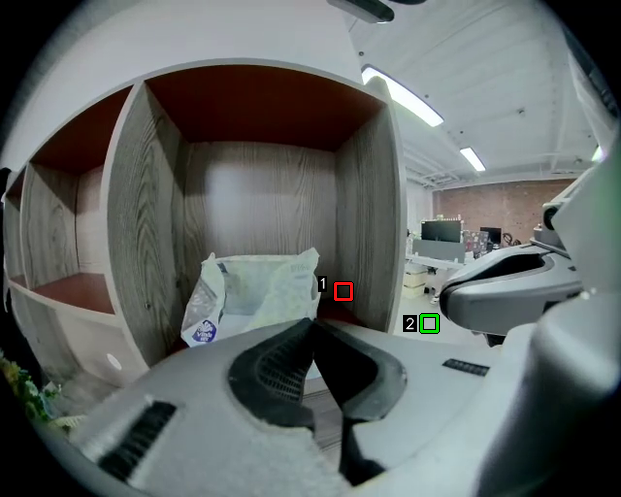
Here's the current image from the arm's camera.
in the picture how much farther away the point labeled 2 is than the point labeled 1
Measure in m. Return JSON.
{"value_m": 1.164}

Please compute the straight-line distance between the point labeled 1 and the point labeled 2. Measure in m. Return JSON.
{"value_m": 2.016}

